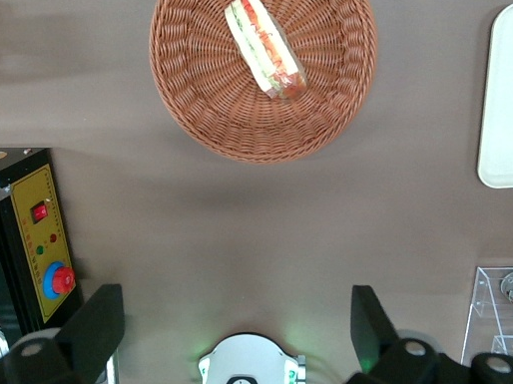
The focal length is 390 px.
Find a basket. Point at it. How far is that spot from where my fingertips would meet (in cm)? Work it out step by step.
Where the fingertips would meet: at (240, 290), depth ≈ 16.3 cm
Basket: at (187, 83), depth ≈ 55.0 cm
Ahead = object depth − fingertip depth = 55.0 − 16.3 = 38.7 cm
Right of the fingertips ≈ -10.5 cm
Down from the fingertips ≈ -17.1 cm
Total distance = √(ahead² + right² + down²) = √(38.7² + (-10.5)² + (-17.1)²) = 43.6 cm
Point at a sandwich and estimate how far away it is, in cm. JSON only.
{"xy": [264, 44], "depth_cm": 45.0}
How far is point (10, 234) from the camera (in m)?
0.523
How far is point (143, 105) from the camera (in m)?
0.582
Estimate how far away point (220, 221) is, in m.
0.642
